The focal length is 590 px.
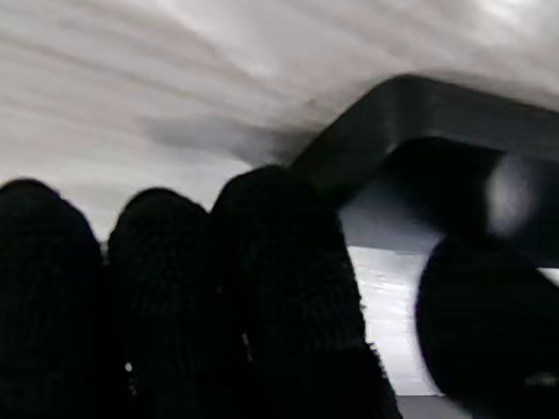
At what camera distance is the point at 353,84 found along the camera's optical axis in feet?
0.254

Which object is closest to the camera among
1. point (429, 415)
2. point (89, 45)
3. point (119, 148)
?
point (89, 45)

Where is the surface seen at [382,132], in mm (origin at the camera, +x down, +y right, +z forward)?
(-9, 13, 75)

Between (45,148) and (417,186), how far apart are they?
55mm

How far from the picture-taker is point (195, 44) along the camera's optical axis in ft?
0.232

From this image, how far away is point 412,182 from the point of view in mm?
80

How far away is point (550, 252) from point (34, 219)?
0.288 feet

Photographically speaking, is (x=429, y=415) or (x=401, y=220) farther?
(x=429, y=415)

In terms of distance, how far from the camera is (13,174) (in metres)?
0.095

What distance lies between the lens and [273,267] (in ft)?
0.242

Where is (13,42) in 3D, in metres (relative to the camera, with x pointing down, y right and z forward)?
(-0.019, -0.030, 0.067)

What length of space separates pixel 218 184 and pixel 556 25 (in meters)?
0.057

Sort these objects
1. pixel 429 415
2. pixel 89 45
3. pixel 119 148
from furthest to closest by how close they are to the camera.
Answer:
1. pixel 429 415
2. pixel 119 148
3. pixel 89 45

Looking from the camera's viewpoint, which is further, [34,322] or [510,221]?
[510,221]

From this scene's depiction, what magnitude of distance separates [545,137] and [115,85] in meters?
0.058

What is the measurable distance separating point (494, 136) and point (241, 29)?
3.5 centimetres

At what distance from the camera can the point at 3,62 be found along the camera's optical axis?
0.229 feet

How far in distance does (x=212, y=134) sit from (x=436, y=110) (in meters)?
0.032

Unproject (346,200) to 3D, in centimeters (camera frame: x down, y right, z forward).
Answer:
(-0.1, 0.9, 8.3)

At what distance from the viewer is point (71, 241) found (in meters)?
0.077

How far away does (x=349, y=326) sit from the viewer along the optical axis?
0.240 feet

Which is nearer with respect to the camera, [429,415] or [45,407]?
[45,407]

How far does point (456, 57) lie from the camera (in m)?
0.076
